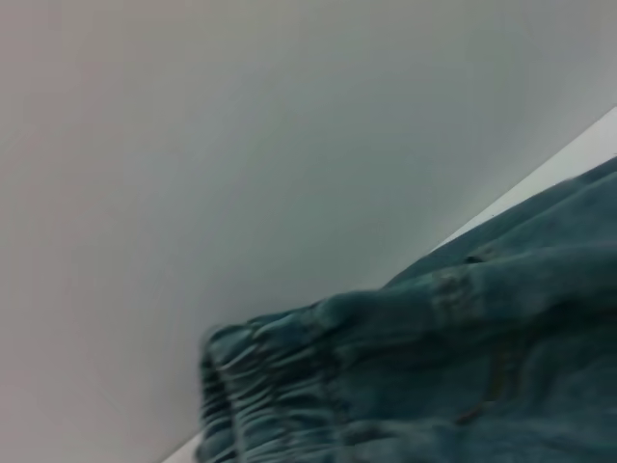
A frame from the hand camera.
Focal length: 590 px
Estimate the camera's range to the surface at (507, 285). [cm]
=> It's 19.6 centimetres away.
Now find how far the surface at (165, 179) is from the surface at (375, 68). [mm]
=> Roughly 112 millimetres.
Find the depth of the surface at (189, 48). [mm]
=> Around 231 millimetres.
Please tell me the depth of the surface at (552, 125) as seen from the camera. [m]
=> About 0.361 metres.
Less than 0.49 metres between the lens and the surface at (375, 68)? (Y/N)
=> Y
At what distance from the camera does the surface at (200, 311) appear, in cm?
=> 28.2 centimetres from the camera.
